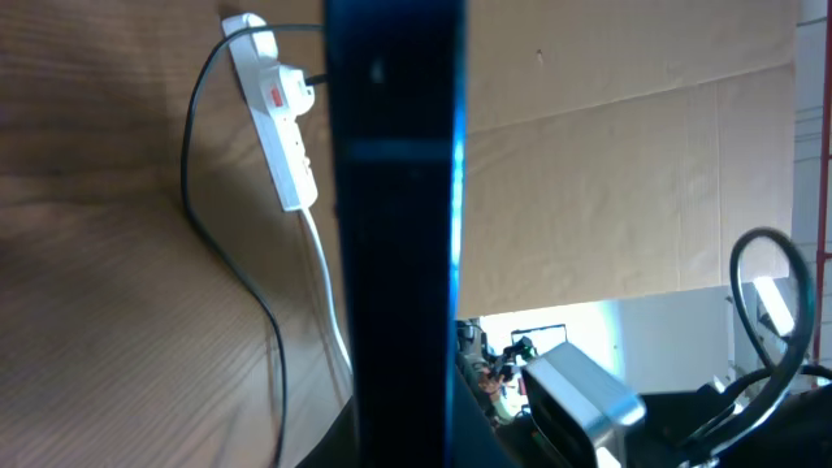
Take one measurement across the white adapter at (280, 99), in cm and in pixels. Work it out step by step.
Actual size ≈ 18.5 cm
Opposite edges: (258, 33), (315, 199)
Apparent size = √((315 − 258)² + (199 − 33)²) = 176 px
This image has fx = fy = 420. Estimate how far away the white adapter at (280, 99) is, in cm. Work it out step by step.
Distance = focal length × actual size ÷ apparent size = 420 × 18.5 ÷ 176 = 44.1 cm
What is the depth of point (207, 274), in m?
0.34
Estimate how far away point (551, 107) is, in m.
0.81
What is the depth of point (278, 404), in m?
0.41
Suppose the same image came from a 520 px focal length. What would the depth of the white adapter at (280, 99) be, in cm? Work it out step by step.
Distance = focal length × actual size ÷ apparent size = 520 × 18.5 ÷ 176 = 54.7 cm
